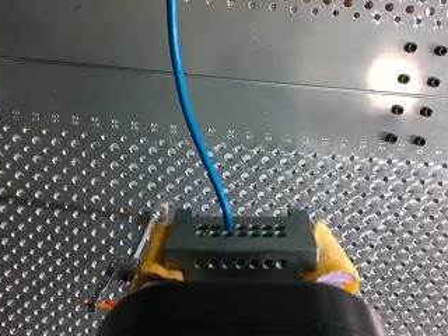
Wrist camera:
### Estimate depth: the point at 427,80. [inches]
16.6

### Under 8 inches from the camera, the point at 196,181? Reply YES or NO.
NO.

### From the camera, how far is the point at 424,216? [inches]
18.3

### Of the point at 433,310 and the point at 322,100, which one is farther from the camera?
point at 433,310

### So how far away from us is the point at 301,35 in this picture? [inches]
16.2

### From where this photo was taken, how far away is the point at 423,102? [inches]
16.9

